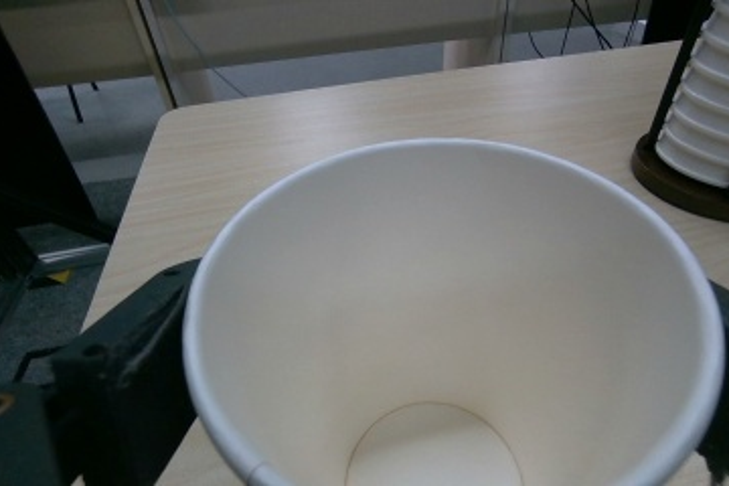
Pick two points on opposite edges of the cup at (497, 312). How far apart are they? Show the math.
True size: about 7.9 cm
Edge pixels: (187, 312), (719, 312)
Size in the image = 719 - 187 = 532 px
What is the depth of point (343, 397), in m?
0.12
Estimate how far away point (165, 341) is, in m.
0.07
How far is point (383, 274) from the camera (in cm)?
11.1
